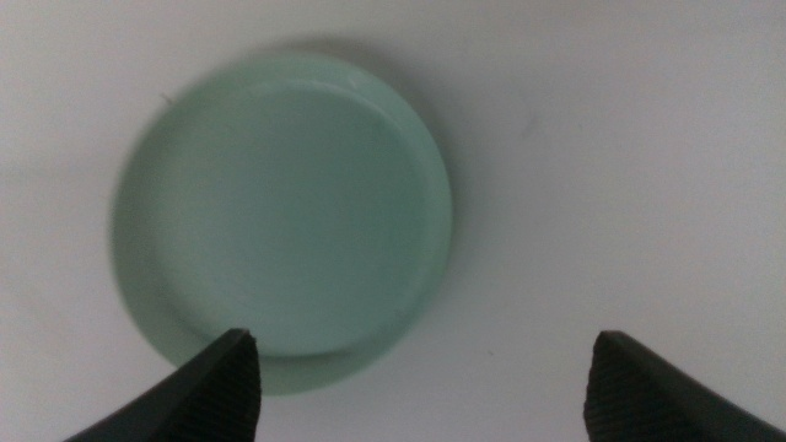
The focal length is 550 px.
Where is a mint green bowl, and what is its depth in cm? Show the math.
Pixel: (283, 231)
Edges: (125, 170), (443, 270)
Apparent span = √((443 - 125)² + (270 - 170)²) = 333 px
Physical span ≈ 19.0 cm
Depth = focal length · physical span / apparent span = 550 · 19.0 / 333 = 31.4 cm
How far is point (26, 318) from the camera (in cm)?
32.0
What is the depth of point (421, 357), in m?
0.292
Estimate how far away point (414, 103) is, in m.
0.314
